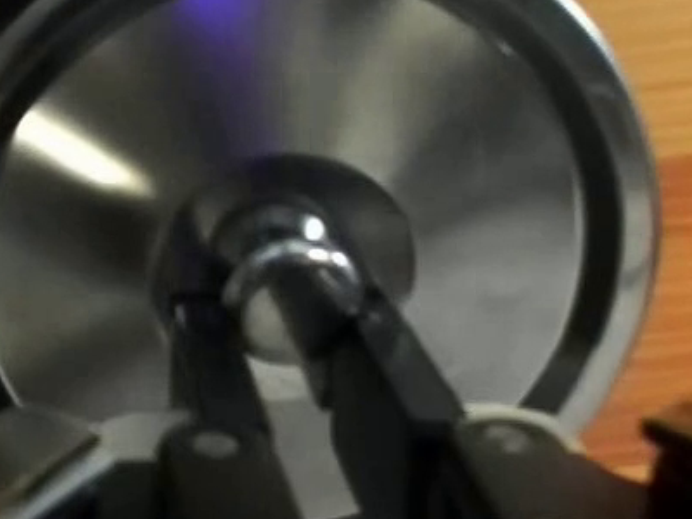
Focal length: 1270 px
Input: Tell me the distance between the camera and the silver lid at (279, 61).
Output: approximately 164 mm
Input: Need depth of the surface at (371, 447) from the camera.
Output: approximately 147 mm
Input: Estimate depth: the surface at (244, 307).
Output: approximately 162 mm
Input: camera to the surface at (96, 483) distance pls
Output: approximately 117 mm
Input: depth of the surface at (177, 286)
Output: approximately 168 mm
